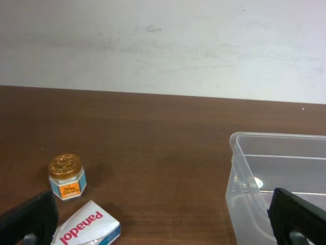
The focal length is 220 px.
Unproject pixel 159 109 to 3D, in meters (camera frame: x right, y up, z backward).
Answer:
(-0.009, 0.033, -0.548)

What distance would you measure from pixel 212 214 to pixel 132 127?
0.24m

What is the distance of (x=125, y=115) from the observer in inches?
20.04

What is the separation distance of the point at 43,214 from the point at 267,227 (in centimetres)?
18.0

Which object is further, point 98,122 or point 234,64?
point 234,64

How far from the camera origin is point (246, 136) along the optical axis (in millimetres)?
271

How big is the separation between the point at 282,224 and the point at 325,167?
27.5 centimetres

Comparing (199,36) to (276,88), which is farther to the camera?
(276,88)

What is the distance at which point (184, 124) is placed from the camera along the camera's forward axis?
1.614 ft

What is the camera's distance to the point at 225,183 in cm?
34.1

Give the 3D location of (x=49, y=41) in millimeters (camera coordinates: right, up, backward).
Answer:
(-291, 207, -569)

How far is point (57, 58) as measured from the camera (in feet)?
1.94

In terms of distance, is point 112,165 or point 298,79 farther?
point 298,79

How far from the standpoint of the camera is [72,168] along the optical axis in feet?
0.91

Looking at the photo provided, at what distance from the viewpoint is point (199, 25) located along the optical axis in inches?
21.38

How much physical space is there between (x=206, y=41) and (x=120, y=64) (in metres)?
0.23

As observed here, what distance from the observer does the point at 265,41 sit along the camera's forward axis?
0.56 metres

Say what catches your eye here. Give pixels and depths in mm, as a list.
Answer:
- small gold-lidded jar (68, 178): 273 mm
- white Panadol box (87, 225): 230 mm
- white wall (165, 41): 564 mm
